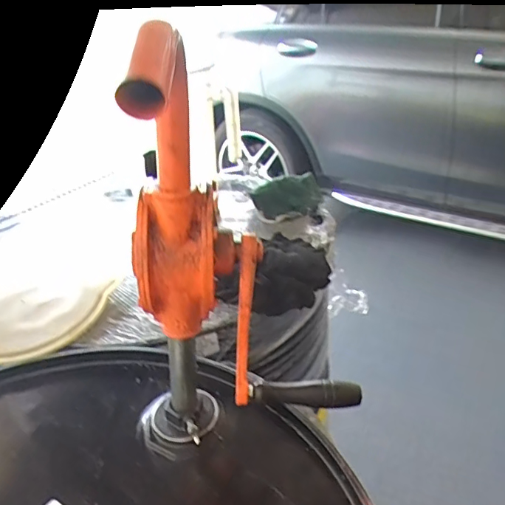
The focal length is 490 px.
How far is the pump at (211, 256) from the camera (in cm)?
39.3
